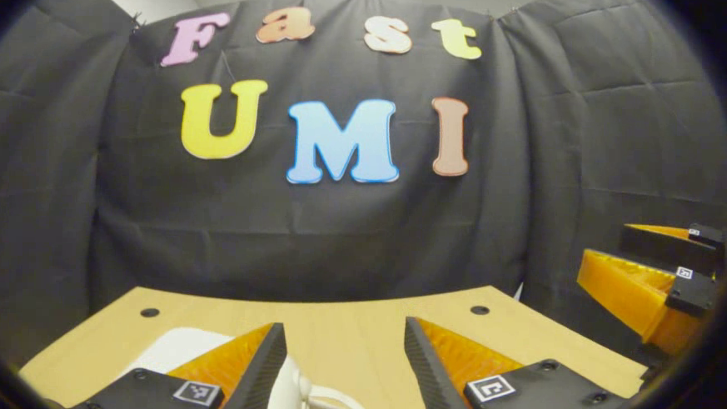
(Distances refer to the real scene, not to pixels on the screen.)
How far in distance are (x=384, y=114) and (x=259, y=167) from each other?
403 mm

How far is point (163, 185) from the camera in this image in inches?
25.96

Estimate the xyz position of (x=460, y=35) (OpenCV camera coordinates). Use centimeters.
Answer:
(39.3, -73.9, 78.9)

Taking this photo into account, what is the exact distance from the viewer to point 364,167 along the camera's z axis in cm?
74.8

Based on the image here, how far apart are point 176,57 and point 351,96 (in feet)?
2.195

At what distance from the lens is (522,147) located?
0.770m

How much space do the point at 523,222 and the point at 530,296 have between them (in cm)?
30.2

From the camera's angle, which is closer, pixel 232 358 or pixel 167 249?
pixel 232 358

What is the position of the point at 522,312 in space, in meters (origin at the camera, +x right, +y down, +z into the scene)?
(0.387, 0.292, 0.508)

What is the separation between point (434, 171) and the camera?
2.655 ft

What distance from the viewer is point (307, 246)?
0.754 metres

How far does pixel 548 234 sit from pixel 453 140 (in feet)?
1.578

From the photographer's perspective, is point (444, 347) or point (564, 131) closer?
point (444, 347)

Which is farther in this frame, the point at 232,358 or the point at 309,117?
the point at 309,117

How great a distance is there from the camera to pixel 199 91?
2.116ft

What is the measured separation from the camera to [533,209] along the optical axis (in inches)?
30.21

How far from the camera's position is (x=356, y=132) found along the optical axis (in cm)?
73.6

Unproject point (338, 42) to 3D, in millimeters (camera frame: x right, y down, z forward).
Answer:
(-70, -601, 717)

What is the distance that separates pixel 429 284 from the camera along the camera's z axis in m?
0.838

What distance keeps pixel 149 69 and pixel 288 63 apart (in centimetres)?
54.4

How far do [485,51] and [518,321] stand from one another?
40.46 inches
